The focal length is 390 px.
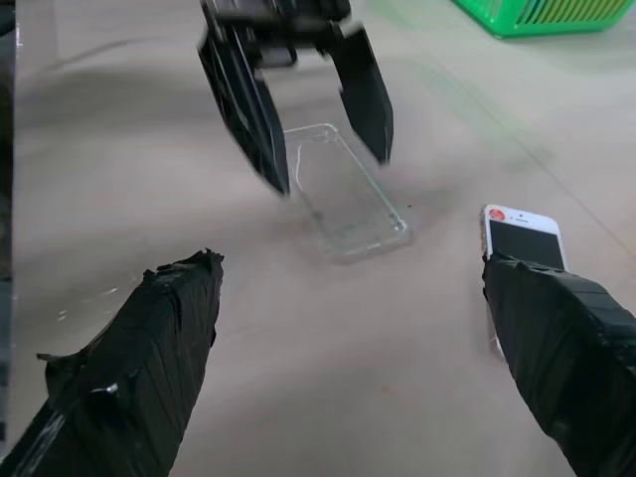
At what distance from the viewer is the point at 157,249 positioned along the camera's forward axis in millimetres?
225

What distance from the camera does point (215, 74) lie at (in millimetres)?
169

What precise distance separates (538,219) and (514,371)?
236 mm

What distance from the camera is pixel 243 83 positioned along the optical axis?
0.537ft

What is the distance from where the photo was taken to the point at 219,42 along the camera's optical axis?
0.547 ft

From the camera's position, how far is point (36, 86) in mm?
307

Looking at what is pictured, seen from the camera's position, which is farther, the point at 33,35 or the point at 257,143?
the point at 33,35

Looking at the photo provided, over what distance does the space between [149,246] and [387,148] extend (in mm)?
145

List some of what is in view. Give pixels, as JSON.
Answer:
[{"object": "clear plastic phone case", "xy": [347, 194]}]

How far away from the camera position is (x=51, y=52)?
1.105ft

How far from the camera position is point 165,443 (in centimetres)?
6.6

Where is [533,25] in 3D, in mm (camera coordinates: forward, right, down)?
(453, 258, -250)

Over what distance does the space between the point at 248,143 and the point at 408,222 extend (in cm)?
13.3

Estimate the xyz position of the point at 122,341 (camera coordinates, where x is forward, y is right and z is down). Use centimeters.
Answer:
(6.0, -3.0, 1.6)

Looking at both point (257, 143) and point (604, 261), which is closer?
point (257, 143)

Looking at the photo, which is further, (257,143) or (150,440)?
(257,143)

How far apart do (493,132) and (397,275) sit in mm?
187

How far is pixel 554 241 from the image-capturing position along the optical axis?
27.4cm
